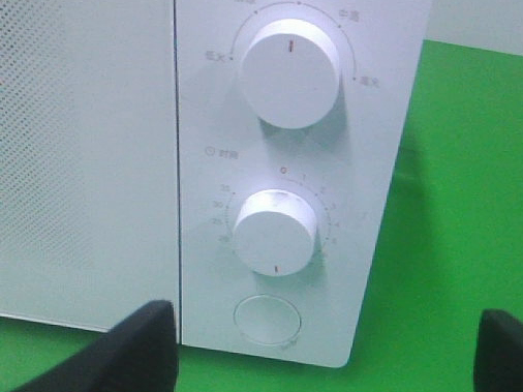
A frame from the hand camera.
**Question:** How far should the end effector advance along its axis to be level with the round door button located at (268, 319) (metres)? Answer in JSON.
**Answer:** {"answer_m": 0.125}

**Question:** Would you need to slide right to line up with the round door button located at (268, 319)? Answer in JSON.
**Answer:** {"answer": false}

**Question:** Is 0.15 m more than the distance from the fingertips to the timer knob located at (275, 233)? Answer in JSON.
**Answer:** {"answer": true}

